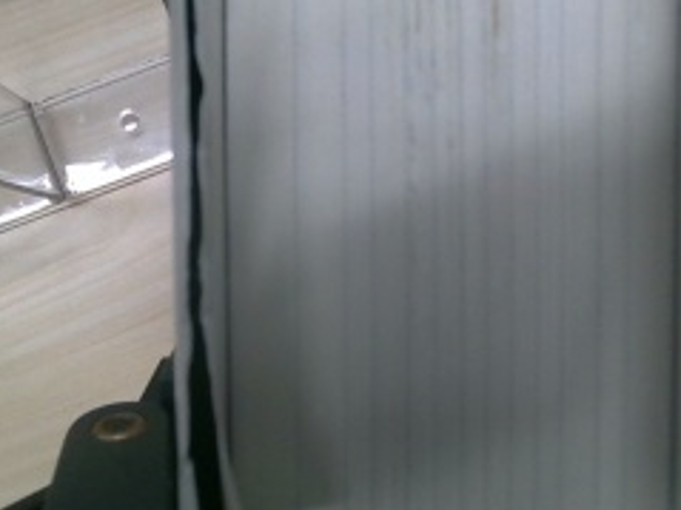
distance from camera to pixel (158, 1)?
276 mm
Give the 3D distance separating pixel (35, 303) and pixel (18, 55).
110 mm
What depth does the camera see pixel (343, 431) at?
65 mm
